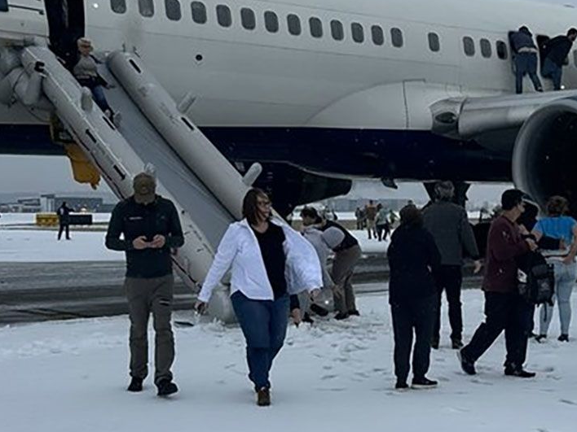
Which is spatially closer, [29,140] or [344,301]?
[344,301]

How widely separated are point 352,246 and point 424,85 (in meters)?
5.18

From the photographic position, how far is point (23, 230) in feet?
140

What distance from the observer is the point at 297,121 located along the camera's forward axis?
12.7m

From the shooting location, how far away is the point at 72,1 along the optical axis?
1104cm

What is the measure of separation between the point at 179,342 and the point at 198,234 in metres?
1.26

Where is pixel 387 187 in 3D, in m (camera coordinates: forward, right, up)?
(17.22, 1.58, 0.45)

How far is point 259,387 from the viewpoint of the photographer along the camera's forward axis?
5.95 m

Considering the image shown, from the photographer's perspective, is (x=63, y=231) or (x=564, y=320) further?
(x=63, y=231)

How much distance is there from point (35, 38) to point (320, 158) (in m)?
4.12

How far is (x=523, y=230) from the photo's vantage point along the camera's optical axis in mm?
6866

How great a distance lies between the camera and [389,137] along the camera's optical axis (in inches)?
528

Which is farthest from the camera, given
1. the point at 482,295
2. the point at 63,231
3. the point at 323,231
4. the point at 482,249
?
the point at 63,231

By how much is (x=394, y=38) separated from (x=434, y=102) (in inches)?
38.4

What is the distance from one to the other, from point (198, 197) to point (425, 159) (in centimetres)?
518

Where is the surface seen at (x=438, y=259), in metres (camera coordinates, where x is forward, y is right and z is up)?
(6.53, 0.91, -0.27)

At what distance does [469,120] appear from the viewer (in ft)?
44.0

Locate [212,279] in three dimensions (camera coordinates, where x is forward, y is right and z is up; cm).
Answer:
(609, -41, -35)

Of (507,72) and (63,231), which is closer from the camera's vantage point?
(507,72)

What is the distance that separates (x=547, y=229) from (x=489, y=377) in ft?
7.44

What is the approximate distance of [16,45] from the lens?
34.6ft

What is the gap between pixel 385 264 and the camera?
1794 centimetres

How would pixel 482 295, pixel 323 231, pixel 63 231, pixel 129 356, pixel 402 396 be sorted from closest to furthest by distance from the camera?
1. pixel 402 396
2. pixel 129 356
3. pixel 323 231
4. pixel 482 295
5. pixel 63 231
